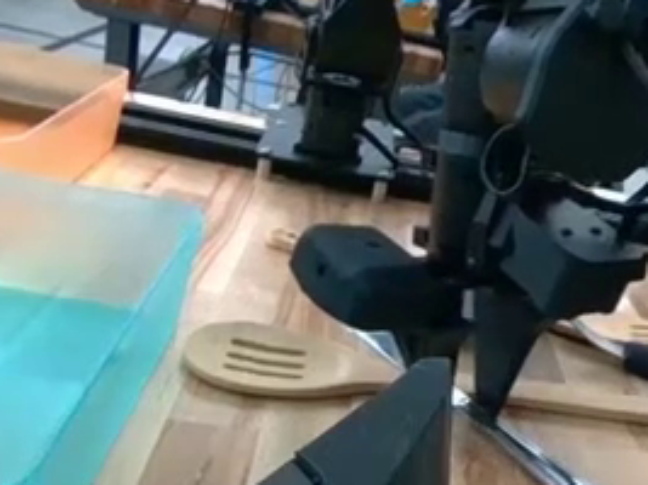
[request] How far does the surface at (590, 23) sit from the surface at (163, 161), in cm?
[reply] About 48.5 cm
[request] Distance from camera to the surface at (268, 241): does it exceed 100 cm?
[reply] No
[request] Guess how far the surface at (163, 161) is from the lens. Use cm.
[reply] About 70.3 cm
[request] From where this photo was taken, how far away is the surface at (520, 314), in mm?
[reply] About 361 mm
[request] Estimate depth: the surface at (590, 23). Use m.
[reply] About 0.273 m
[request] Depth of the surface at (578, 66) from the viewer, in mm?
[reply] About 276 mm
